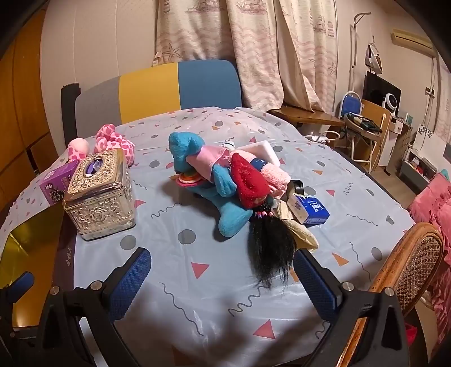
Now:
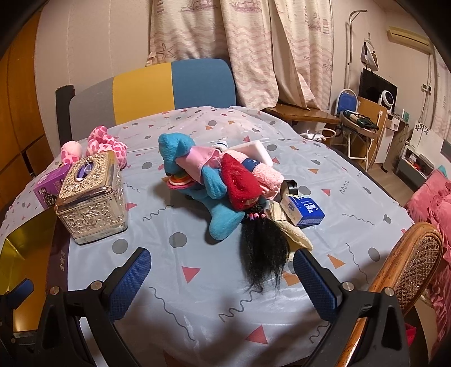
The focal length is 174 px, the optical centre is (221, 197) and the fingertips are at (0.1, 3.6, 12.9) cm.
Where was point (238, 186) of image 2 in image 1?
[247, 184]
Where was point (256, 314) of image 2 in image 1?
[264, 309]
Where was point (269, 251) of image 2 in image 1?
[277, 248]
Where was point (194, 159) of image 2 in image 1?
[205, 158]
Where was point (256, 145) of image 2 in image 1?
[263, 145]
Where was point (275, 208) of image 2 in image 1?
[282, 207]
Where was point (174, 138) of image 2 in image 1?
[184, 137]
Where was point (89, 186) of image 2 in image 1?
[99, 182]
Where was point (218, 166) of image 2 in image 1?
[228, 165]
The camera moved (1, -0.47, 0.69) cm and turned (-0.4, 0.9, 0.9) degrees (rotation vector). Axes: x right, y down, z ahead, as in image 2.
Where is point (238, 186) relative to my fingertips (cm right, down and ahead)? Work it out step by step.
Same point in image 1: (247, 184)
Lens distortion: small
Corrected for the turn = (247, 184) rotated by (0.4, -0.9, -0.9) degrees = (244, 182)
Disparity in x = 244 - 238 = 6 px, too small to triangulate
Depth by eye ~ 24.8 cm
Right of the camera = (x - centre x) * depth / focal length = (238 - 221) * 24.8 / 174 = 2.4 cm
Down from the camera = (y - centre y) * depth / focal length = (186 - 197) * 24.8 / 174 = -1.6 cm
Offset = (right, down, depth) - fingertips = (2.4, -1.6, 24.8) - (0.1, 3.6, 12.9) = (2.3, -5.2, 11.9) cm
Between the fingers? no
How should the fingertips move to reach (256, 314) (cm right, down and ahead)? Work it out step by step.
Same point in image 1: (264, 309)
Lens distortion: too large to triangulate
Depth by eye ~ 17.1 cm
Right of the camera ~ 4.2 cm
Down from the camera ~ 14.0 cm
Offset = (right, down, depth) - fingertips = (4.2, 14.0, 17.1) - (0.1, 3.6, 12.9) = (4.1, 10.4, 4.2) cm
Between the fingers? no
